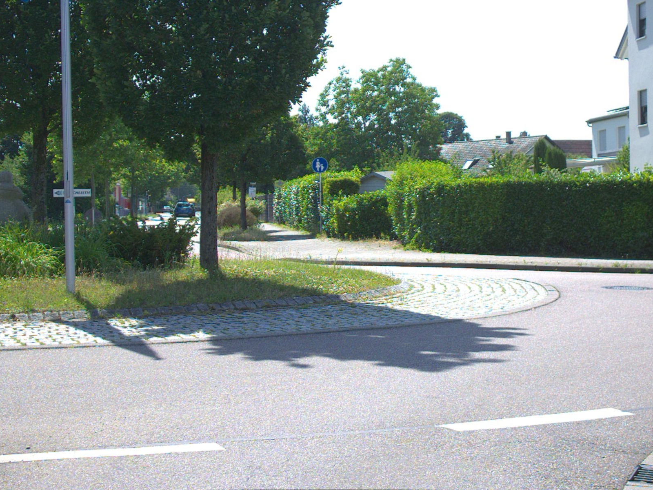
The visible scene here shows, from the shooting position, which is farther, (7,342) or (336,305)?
(336,305)

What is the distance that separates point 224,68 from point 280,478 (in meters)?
10.8

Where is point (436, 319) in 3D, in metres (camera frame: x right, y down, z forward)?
(1.27, 0.86, 16.29)

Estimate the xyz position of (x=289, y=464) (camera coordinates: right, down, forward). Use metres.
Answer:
(-0.22, 1.28, 8.23)

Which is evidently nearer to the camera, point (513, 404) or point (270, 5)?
point (513, 404)

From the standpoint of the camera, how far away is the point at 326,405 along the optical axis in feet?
33.7

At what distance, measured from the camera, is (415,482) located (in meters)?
7.85

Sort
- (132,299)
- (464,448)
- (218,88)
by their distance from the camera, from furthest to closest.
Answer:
(218,88) > (132,299) > (464,448)

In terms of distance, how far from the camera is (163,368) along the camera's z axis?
12265 millimetres

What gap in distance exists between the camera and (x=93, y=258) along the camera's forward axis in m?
19.6

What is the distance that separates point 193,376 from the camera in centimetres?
1174

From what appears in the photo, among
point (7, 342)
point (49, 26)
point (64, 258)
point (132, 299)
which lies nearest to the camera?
point (7, 342)

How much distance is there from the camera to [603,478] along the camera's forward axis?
8039 millimetres

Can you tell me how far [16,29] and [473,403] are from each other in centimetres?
1620

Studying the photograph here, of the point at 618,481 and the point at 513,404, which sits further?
the point at 513,404

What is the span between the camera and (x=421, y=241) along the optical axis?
4276 cm

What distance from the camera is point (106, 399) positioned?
34.7ft

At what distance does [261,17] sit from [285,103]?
121 centimetres

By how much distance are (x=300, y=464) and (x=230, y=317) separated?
7.70m

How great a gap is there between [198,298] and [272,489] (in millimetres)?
9440

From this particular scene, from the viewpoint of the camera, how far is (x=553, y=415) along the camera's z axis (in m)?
10.1

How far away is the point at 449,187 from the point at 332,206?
1293 centimetres

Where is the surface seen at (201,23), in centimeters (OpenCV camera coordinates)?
(-160, -282, 1793)
